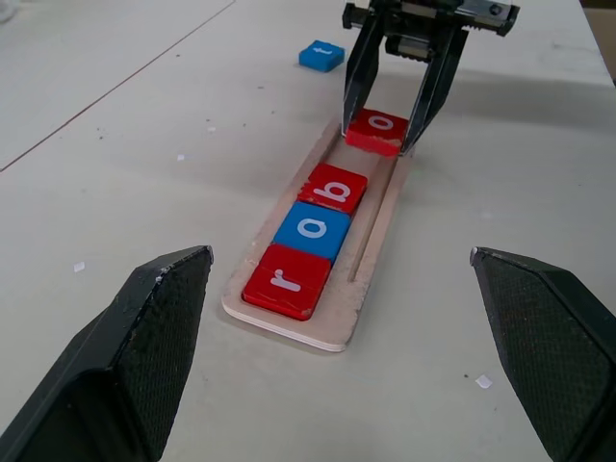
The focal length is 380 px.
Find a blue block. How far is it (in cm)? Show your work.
Location: (315, 230)
Edge pixels: (284, 220), (342, 239)
Size in pixels = √((342 − 284)² + (239 − 220)²) = 61 px
Real size ≈ 3.1 cm
Distance from the camera = focal length × real size ÷ size in pixels = 380 × 3.1 ÷ 61 = 19.3 cm
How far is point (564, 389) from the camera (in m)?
0.07
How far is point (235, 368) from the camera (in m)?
0.15
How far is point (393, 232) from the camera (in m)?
0.20
